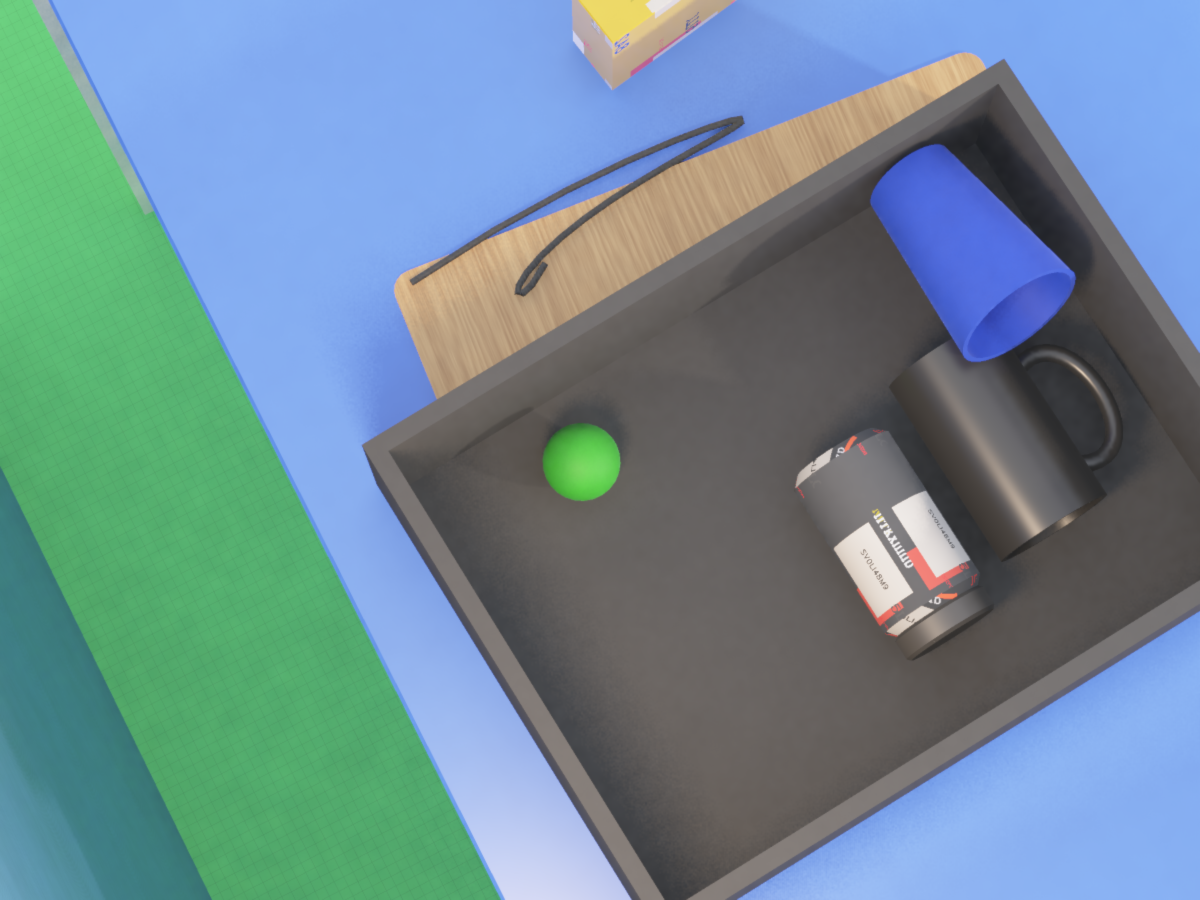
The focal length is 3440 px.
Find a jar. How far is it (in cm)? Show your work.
Pixel: (893, 542)
Opposite edges: (833, 447), (953, 637)
Span in the image = √((953 - 833)² + (637 - 447)²) = 225 px
Real span ≈ 12.1 cm
Depth = focal length · real span / span in the image = 3440 · 12.1 / 225 = 185.0 cm
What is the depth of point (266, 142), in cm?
195.4
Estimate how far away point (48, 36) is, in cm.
284.9
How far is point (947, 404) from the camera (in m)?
1.86
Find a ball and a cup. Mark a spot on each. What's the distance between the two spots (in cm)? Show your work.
Ball: pixel (581, 461), depth ≈ 187.2 cm
Cup: pixel (970, 253), depth ≈ 181.2 cm
Offset across the image ≈ 23.3 cm
Depth offset = 187.2 - 181.2 = 6.0 cm
Total distance = √(offset across the image² + depth offset²) = √(23.3² + 6.0²) = 24.1 cm
